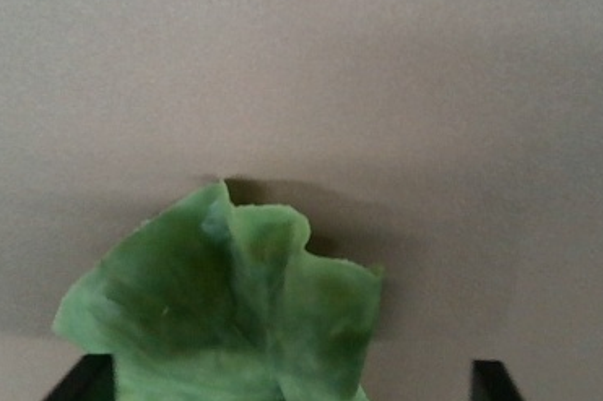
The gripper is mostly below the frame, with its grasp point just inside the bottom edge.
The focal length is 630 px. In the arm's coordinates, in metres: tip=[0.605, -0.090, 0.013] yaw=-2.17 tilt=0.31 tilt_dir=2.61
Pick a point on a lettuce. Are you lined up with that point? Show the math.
Lettuce: at (239, 366)
Spot straight below the gripper: (293, 392)
Gap right in the picture ≈ -0.014 m
Gap up in the picture ≈ 0.010 m
Picture right, in the arm's axes = (cos(yaw), sin(yaw)) = (cos(-2.17), sin(-2.17)) = (-0.564, -0.826)
Picture up, in the arm's axes = (-sin(yaw), cos(yaw)) = (0.826, -0.564)
Move = gap right × picture right + gap up × picture up = -0.014 × (-0.564, -0.826) + 0.010 × (0.826, -0.564) = (0.016, 0.006) m
Target = tip + move = (0.605, -0.090) + (0.016, 0.006) = (0.621, -0.084) m
Length of the move = √(0.016² + 0.006²) = 0.017 m
Lined up (within 0.02 m)? 0.017 < 0.02, so yes
